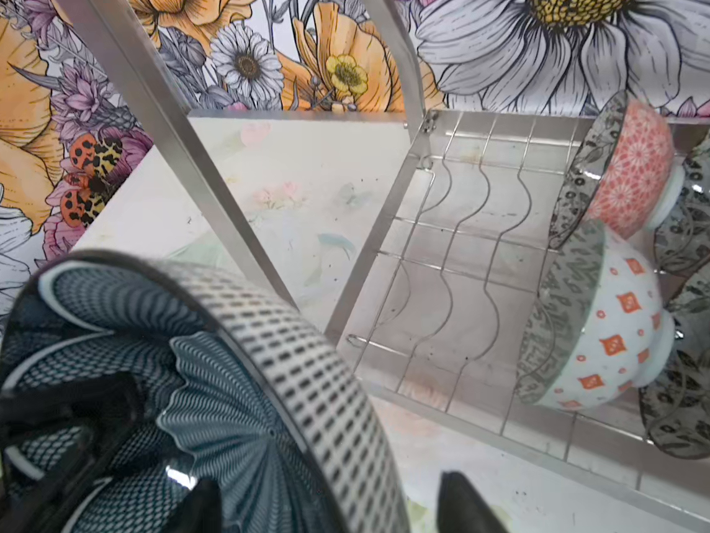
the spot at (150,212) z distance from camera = 0.587 m
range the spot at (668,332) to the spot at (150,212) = 0.594 m
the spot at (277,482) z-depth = 0.121 m
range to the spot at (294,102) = 0.659 m
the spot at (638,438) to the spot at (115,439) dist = 0.300 m
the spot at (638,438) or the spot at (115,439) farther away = the spot at (638,438)
